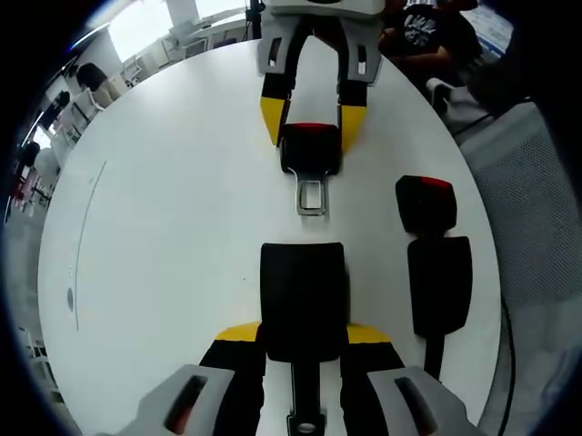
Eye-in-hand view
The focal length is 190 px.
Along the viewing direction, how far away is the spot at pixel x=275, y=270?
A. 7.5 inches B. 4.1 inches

B. 4.1 inches

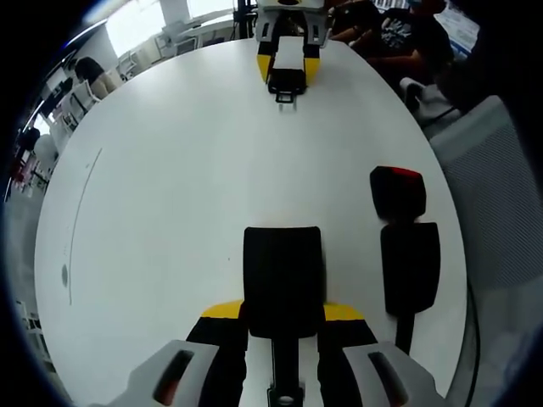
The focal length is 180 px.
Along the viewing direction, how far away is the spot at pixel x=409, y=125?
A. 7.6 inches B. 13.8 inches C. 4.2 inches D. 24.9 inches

A. 7.6 inches

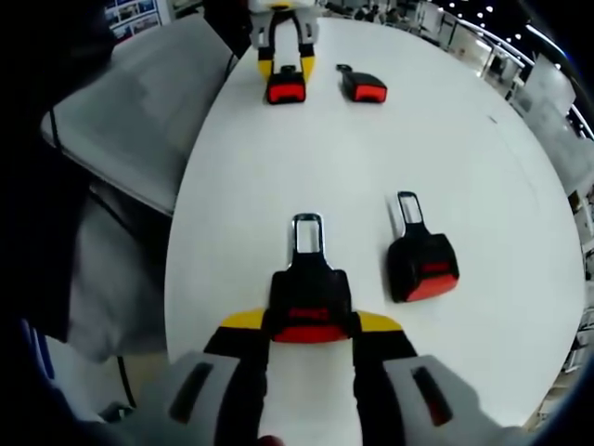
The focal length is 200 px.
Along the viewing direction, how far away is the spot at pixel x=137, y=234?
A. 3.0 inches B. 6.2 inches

B. 6.2 inches

